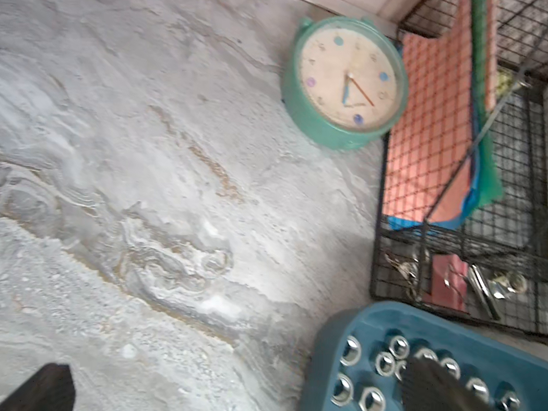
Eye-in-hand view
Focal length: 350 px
forward gap from the jaw tips along the approach axis to the round green clock seen at (346, 78): 28.9cm
forward gap from the jaw tips along the approach axis to the silver nut seen at (373, 399): 12.6cm
the silver nut seen at (373, 399) L/R of the gripper: right
Gripper-view vertical move to the silver nut seen at (373, 399): down
sideways move to the round green clock seen at (346, 78): 10.8cm right
